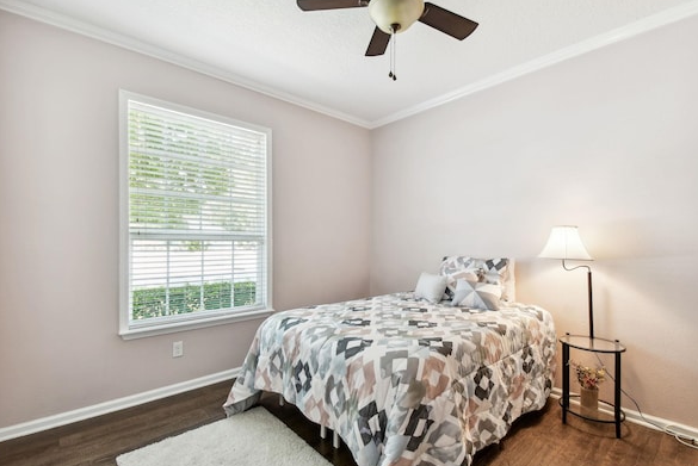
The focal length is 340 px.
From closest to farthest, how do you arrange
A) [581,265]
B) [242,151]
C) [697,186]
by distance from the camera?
[697,186], [581,265], [242,151]

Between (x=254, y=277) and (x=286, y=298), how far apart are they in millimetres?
429

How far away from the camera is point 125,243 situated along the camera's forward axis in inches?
100

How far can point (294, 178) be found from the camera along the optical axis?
3611 millimetres

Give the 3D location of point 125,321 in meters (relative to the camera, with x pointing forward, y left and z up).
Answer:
(2.53, 1.67, -0.66)

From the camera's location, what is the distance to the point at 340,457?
188 cm

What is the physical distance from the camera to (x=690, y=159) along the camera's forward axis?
2.20 m

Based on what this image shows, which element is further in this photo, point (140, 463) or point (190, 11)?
point (190, 11)

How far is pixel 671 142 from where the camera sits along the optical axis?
227 cm

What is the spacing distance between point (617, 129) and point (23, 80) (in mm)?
4064

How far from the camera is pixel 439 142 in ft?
12.0

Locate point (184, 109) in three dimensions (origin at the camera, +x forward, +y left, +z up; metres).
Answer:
(2.85, 1.37, 1.03)

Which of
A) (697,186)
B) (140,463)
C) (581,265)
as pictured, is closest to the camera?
(140,463)

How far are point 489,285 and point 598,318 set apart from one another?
0.80m

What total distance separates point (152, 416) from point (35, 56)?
255 cm

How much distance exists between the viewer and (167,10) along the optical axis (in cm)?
228

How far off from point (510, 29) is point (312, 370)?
266cm

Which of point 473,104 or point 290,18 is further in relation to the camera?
point 473,104

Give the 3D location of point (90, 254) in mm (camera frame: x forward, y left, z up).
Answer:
(2418, 1842, -156)

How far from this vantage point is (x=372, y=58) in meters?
2.83

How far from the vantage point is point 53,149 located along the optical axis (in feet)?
7.58

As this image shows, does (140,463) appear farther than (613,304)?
No

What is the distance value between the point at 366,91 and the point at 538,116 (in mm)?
1592
